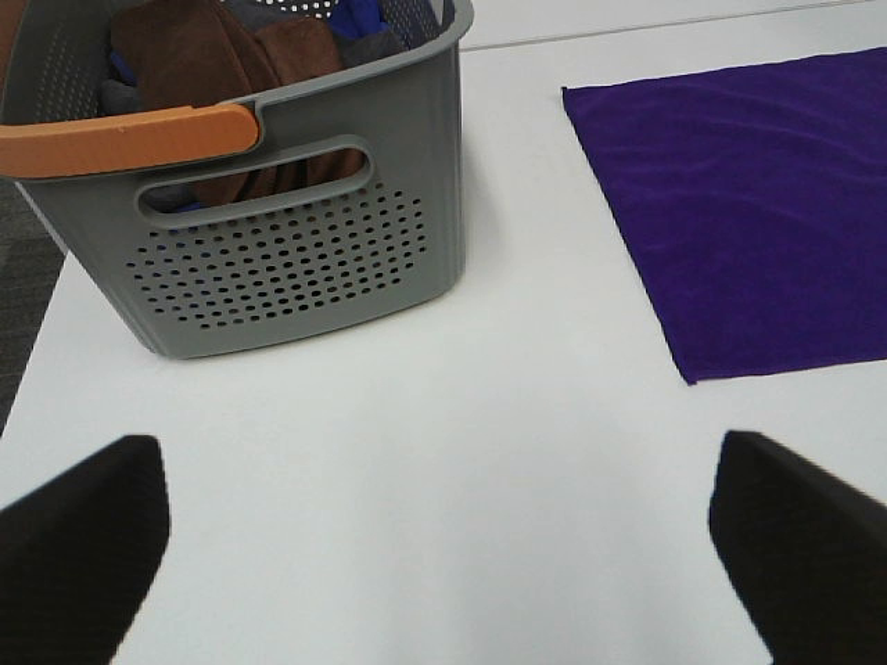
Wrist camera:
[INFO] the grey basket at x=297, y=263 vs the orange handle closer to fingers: orange handle
